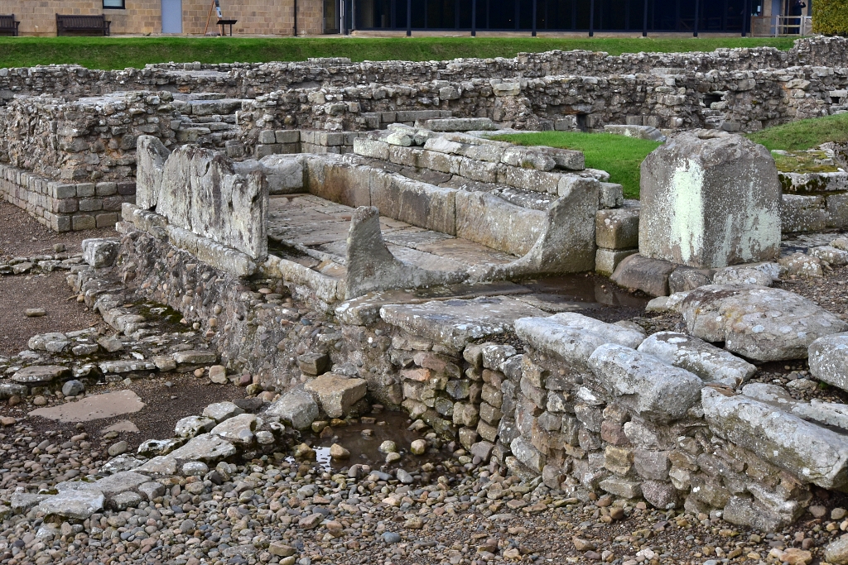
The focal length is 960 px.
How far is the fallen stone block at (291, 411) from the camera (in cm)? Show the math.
Edges: (274, 402), (315, 418)
Physical size: about 28.2 cm
Apparent size = sqrt((315 - 274)^2 + (418 - 402)^2) = 44 px
Depth = focal length * physical size / apparent size = 960 * 28.2 / 44 = 615.3 cm
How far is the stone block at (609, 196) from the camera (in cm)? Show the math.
Edges: (610, 182), (610, 208)
Physical size: about 19.3 cm
Apparent size = 208 - 182 = 26 px
Depth = focal length * physical size / apparent size = 960 * 19.3 / 26 = 712.6 cm
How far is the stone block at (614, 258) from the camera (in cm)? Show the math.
Edges: (596, 251), (637, 252)
Physical size: about 30.9 cm
Apparent size = sqrt((637 - 596)^2 + (252 - 251)^2) = 41 px
Depth = focal length * physical size / apparent size = 960 * 30.9 / 41 = 723.5 cm
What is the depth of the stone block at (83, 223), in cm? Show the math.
Edges: (71, 223), (95, 220)
Physical size: about 33.7 cm
Apparent size = sqrt((95 - 71)^2 + (223 - 220)^2) = 24 px
Depth = focal length * physical size / apparent size = 960 * 33.7 / 24 = 1348.0 cm
